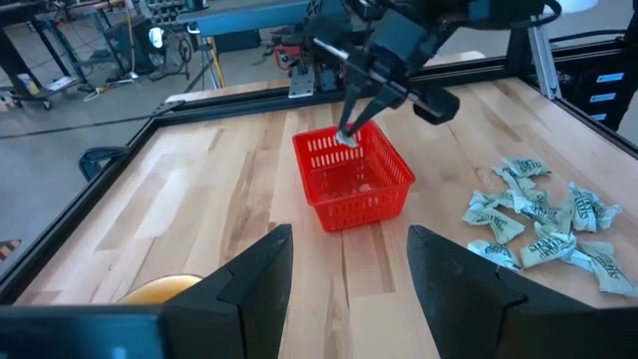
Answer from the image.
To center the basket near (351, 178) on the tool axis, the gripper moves 2.8 cm to the right and 8.5 cm down.
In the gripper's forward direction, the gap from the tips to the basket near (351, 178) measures 31.1 cm.
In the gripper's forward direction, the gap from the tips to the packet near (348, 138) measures 28.5 cm.
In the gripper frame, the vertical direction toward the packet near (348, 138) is down.
